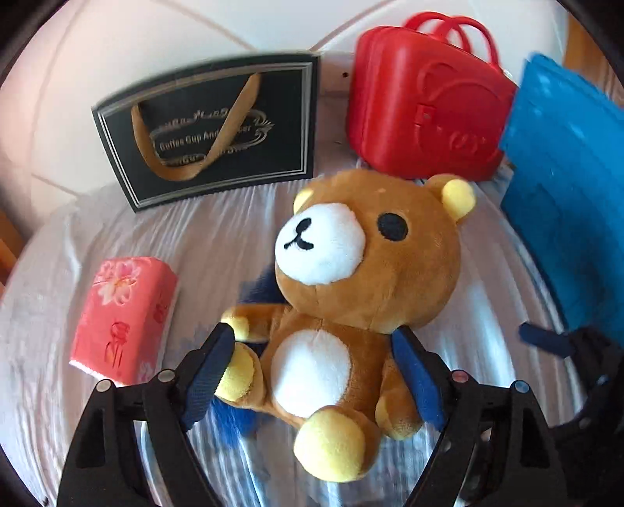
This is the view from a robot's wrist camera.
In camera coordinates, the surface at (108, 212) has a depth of 0.30 m.
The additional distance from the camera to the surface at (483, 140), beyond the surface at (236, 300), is 0.04 m.
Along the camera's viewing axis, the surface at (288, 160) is 0.29 m out.
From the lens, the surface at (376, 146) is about 0.29 m away.
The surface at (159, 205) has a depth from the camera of 0.30 m.
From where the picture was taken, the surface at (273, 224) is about 0.28 m away.
